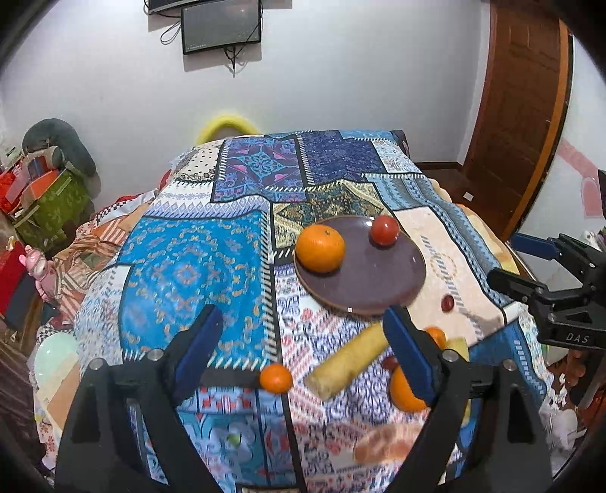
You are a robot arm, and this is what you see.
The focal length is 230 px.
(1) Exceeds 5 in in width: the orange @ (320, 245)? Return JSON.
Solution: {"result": false}
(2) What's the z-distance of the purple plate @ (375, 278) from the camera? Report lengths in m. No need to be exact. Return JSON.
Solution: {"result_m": 0.32}
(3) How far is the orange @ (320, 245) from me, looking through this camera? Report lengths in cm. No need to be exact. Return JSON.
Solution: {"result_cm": 29}
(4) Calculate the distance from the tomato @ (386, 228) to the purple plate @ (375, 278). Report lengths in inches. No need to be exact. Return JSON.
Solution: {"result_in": 3}
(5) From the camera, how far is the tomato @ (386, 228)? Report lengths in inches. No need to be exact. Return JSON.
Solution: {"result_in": 13}
